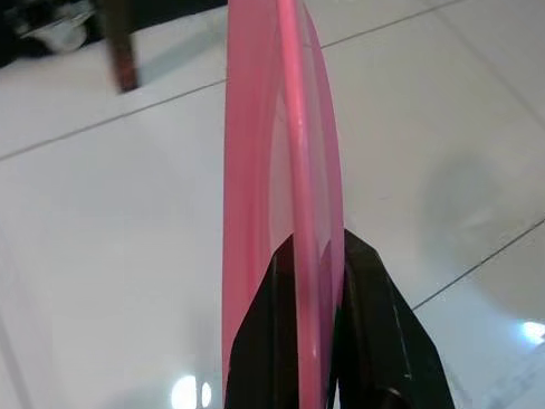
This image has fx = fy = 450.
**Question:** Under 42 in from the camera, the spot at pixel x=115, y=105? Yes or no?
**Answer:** Yes

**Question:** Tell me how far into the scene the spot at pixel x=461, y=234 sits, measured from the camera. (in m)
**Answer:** ~0.836 m

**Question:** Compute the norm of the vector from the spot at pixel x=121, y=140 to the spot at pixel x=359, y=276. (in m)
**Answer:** ~0.791 m

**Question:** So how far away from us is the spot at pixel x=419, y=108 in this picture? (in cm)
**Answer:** ~94.5 cm

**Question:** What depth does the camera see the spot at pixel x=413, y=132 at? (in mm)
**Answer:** ~917 mm

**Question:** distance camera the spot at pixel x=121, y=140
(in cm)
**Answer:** ~80.6 cm

